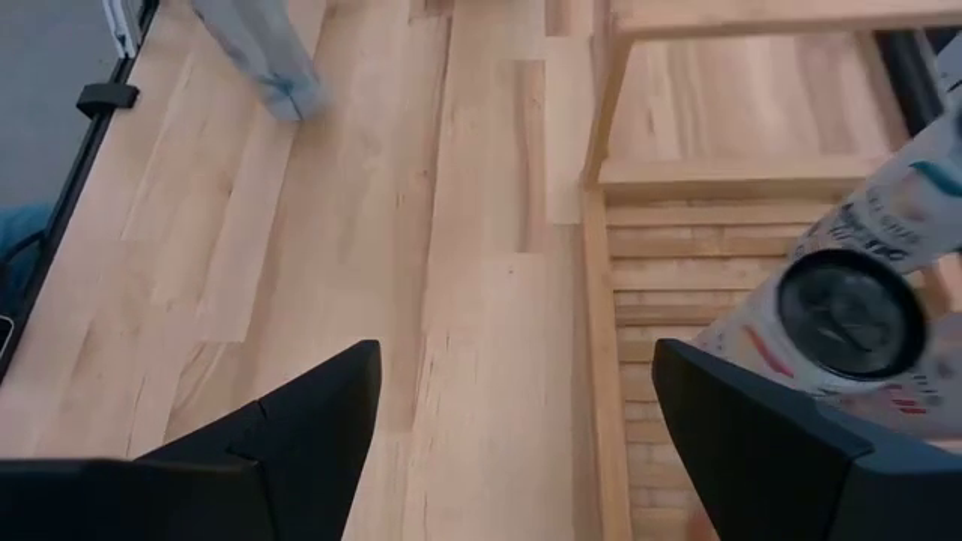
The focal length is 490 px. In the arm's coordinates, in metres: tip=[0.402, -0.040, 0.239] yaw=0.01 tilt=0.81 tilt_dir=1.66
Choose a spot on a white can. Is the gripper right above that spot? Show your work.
White can: at (913, 406)
Going straight down, the gripper lands at: (525, 457)
Gap right in the picture ≈ 0.193 m
Gap up in the picture ≈ 0.014 m
Picture right, in the arm's axes = (cos(yaw), sin(yaw)) = (cos(0.01), sin(0.01)) = (1.000, 0.010)
Picture up, in the arm's axes = (-sin(yaw), cos(yaw)) = (-0.010, 1.000)
Move = gap right × picture right + gap up × picture up = 0.193 × (1.000, 0.010) + 0.014 × (-0.010, 1.000) = (0.193, 0.016) m
Target = tip + move = (0.402, -0.040) + (0.193, 0.016) = (0.595, -0.024) m
Distance to move = √(0.193² + 0.016²) = 0.194 m
Lined up (within 0.02 m)? 0.194 ≥ 0.02, so no
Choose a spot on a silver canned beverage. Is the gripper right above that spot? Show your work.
Silver canned beverage: at (262, 45)
Going straight down, the gripper lands at: (525, 457)
Gap right in the picture ≈ -0.186 m
Gap up in the picture ≈ 0.287 m
Picture right, in the arm's axes = (cos(yaw), sin(yaw)) = (cos(0.01), sin(0.01)) = (1.000, 0.010)
Picture up, in the arm's axes = (-sin(yaw), cos(yaw)) = (-0.010, 1.000)
Move = gap right × picture right + gap up × picture up = -0.186 × (1.000, 0.010) + 0.287 × (-0.010, 1.000) = (-0.189, 0.285) m
Target = tip + move = (0.402, -0.040) + (-0.189, 0.285) = (0.213, 0.245) m
Distance to move = √((-0.189)² + 0.285²) = 0.342 m
Lined up (within 0.02 m)? 0.342 ≥ 0.02, so no
